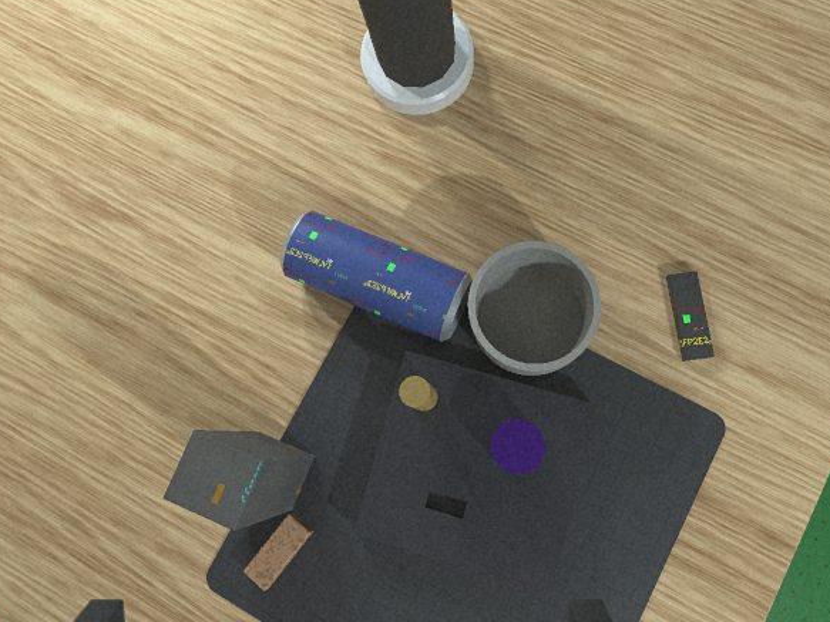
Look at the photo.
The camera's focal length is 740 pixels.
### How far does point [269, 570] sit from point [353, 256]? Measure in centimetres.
22.7

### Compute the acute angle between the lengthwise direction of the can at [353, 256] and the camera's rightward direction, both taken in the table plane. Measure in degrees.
24

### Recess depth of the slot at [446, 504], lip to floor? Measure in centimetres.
1.4

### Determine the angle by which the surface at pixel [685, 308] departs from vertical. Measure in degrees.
90

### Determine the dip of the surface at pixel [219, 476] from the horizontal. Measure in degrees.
0

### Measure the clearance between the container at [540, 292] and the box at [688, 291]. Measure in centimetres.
6.0

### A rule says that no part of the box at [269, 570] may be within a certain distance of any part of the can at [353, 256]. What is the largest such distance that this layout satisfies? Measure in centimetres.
15.4

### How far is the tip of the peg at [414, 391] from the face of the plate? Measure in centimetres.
6.6

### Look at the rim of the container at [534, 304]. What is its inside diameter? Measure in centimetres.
8.0

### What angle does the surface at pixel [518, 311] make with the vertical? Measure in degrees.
90

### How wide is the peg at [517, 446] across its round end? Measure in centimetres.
3.5

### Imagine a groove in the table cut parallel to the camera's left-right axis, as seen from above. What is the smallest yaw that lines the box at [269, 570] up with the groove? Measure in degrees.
51

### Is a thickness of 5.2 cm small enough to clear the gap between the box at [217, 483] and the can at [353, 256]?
yes

